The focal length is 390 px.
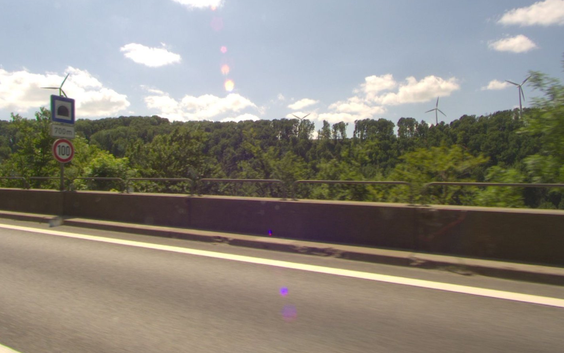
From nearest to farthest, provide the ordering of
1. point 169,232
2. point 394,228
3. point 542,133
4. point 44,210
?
point 394,228, point 169,232, point 44,210, point 542,133

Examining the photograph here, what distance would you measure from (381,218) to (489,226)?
1618 millimetres

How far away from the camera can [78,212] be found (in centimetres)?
1100

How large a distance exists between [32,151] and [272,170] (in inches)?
627

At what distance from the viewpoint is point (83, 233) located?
29.6 ft

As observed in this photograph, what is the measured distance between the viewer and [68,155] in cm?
1211

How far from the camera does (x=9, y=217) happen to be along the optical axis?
1149 cm

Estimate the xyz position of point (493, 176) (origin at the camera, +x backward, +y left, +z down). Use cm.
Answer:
(-1332, -689, -2)

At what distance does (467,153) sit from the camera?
39.4 ft

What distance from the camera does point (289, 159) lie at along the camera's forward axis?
1855cm

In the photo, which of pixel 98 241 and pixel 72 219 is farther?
pixel 72 219

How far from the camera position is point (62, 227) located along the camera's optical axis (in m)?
9.85

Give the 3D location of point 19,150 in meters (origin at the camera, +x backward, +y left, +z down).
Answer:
(-23.35, 16.67, -1.57)

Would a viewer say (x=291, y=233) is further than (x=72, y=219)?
No

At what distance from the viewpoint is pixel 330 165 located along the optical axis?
641 inches

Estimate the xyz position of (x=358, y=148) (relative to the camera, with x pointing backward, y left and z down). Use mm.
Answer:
(-15478, -2964, -1081)

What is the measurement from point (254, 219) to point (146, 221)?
10.7 ft

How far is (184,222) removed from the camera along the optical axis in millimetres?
9082

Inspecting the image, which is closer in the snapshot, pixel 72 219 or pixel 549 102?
pixel 72 219

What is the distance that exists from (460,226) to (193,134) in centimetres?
1262

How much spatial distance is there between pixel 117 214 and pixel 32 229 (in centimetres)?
210

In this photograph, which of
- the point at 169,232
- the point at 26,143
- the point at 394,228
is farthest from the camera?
the point at 26,143

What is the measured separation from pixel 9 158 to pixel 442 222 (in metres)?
27.8
